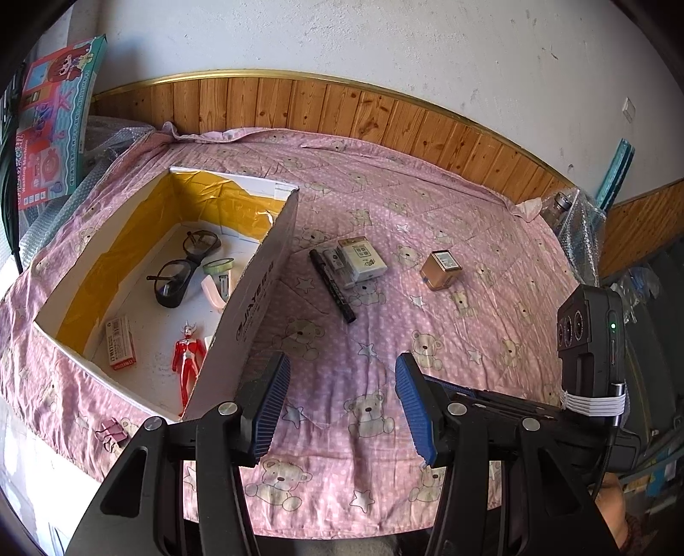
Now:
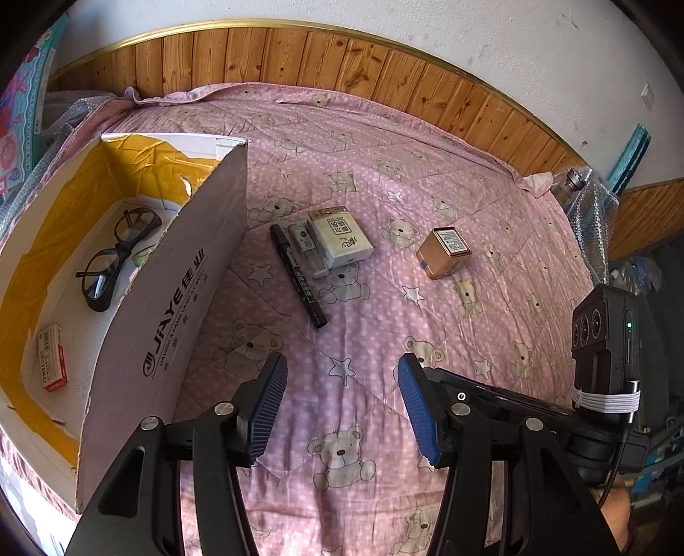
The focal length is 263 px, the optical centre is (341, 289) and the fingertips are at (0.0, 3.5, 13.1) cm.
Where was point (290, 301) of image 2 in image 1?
[328, 304]
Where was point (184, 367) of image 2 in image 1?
[248, 349]
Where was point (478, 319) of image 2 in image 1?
[470, 320]
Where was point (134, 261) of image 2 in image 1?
[205, 270]
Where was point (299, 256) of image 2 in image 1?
[332, 273]
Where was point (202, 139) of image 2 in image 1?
[263, 183]
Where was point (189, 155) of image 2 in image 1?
[251, 193]
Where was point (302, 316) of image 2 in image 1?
[337, 314]
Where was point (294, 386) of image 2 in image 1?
[334, 361]
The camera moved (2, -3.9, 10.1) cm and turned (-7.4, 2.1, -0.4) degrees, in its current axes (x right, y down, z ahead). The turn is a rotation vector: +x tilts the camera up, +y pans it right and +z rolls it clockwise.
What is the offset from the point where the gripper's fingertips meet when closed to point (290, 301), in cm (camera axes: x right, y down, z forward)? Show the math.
In image 1: (328, 304)
Lens distortion: small
With the camera's turn undone = (328, 304) rotated by (7.4, -2.1, 0.4) degrees = (318, 270)
Disparity in y = 270 - 301 = -31 px
Pixels from centre = 270 - 289 = -19 px
Depth = (focal length · move down - pixels from centre · move ahead) / disparity = (263 · (-3.9) - (-19) · 10.1) / (-31) = (-1025.7 - (-191.9)) / (-31) = -833.8 / (-31) = 26.9 cm
Right of the camera = (x - centre x) · depth / focal length = (290 - 341) · 26.9 / 263 = -5.2 cm
Down from the camera = (y - centre y) · depth / focal length = (301 - 289) · 26.9 / 263 = 1.2 cm
From the fingertips = (right, down, depth) - fingertips = (-5.2, 1.2, 26.9) - (0.0, 3.5, 13.1) = (-5.2, -2.3, 13.8) cm
Between the fingers? no
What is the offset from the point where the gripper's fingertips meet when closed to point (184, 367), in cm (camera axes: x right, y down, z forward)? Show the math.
In image 1: (248, 349)
Lens distortion: too large to triangulate
Depth ≈ 19.3 cm
Right of the camera ≈ -13.8 cm
Down from the camera ≈ 6.8 cm
From the fingertips = (right, down, depth) - fingertips = (-13.8, 6.8, 19.3) - (0.0, 3.5, 13.1) = (-13.8, 3.3, 6.2) cm
Between the fingers? no
